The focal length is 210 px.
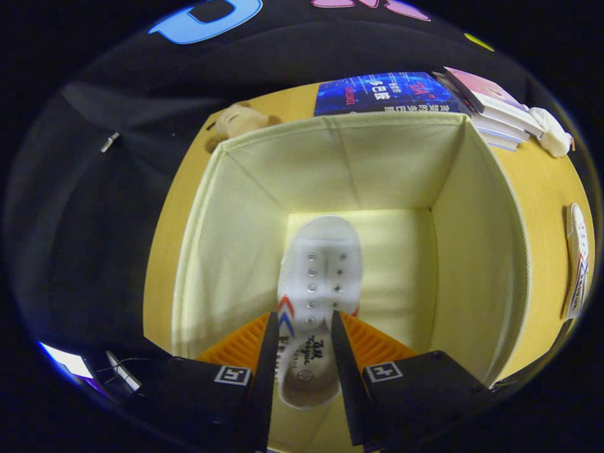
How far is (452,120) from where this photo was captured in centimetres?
9.0

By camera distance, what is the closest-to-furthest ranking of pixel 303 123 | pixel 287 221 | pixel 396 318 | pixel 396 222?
pixel 303 123
pixel 396 318
pixel 396 222
pixel 287 221

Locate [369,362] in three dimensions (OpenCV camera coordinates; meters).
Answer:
(0.031, 0.072, 0.073)

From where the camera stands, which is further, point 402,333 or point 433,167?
point 402,333

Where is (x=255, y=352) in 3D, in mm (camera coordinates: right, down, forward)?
(-25, 74, 86)

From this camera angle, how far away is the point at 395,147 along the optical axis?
0.430ft

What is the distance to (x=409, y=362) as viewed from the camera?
0.059 metres

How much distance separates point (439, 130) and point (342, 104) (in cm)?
28.1

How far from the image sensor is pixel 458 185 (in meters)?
0.131

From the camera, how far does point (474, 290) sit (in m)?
0.102

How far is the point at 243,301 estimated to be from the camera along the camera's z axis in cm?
16.6

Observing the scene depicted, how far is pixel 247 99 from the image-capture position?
0.596m

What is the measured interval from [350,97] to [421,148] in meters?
0.288

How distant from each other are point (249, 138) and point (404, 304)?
0.796 feet

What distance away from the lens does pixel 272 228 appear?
0.761 feet

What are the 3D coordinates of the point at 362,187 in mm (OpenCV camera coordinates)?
(61, -45, 199)

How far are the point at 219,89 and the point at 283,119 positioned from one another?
1.265ft

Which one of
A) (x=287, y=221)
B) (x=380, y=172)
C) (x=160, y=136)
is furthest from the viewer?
(x=160, y=136)

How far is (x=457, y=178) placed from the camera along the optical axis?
13.2cm

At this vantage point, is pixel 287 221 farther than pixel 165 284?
No

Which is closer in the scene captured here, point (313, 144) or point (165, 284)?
point (313, 144)

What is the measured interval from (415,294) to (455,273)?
68mm

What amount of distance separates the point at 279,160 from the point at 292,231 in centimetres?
12.5
